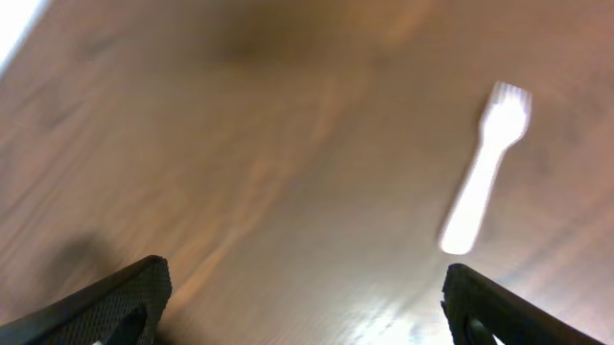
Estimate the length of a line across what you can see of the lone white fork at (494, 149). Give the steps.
True size ≈ 15.8 cm
Endpoints: (457, 254), (517, 86)
Size in pixels = √((517 − 457)² + (254 − 86)²) = 178 px
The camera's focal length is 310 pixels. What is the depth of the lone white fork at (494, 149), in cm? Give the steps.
Depth = focal length × true size ÷ size in pixels = 310 × 15.8 ÷ 178 = 27.5 cm
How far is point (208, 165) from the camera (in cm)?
32.0
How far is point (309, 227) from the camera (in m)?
0.304
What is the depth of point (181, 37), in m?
0.322
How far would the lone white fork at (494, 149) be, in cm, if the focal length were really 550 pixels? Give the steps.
Depth = focal length × true size ÷ size in pixels = 550 × 15.8 ÷ 178 = 48.8 cm
